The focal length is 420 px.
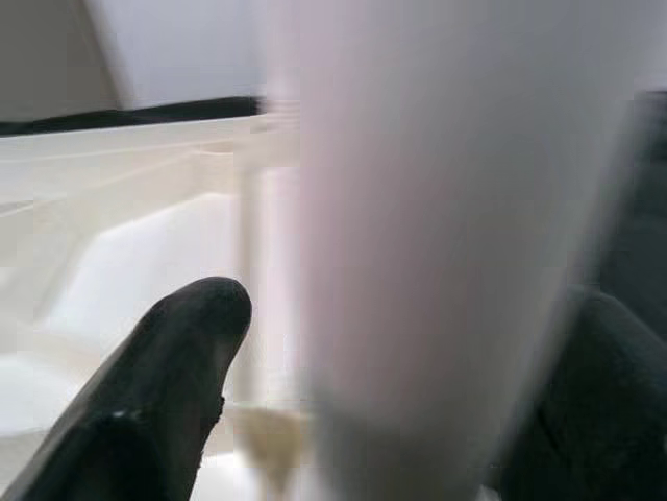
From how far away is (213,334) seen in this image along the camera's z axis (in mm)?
77

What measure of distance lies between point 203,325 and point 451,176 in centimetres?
4.9

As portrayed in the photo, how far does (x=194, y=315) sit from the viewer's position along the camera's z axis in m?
0.069

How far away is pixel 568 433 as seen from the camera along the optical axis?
7.2 centimetres

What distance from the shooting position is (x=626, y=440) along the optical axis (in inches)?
2.42

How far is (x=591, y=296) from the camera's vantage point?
0.233ft

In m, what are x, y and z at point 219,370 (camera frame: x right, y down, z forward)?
(-0.023, 0.025, 0.085)

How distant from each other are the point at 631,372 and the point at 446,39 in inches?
2.15

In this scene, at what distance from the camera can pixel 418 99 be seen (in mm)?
51

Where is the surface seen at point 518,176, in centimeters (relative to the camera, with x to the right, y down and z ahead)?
(2.5, -0.9, 5.6)

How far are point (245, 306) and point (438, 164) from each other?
0.188 feet

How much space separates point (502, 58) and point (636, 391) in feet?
0.166

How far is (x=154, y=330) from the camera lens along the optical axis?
0.209 feet

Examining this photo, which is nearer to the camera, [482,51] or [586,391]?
[482,51]

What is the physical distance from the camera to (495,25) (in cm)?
4.7

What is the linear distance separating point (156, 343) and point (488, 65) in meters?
0.059

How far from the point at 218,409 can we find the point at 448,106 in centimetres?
8.1

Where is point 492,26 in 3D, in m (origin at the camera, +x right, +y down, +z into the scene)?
(0.018, -0.025, 0.047)

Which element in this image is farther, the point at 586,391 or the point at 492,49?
the point at 586,391

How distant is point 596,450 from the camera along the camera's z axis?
6.6 centimetres
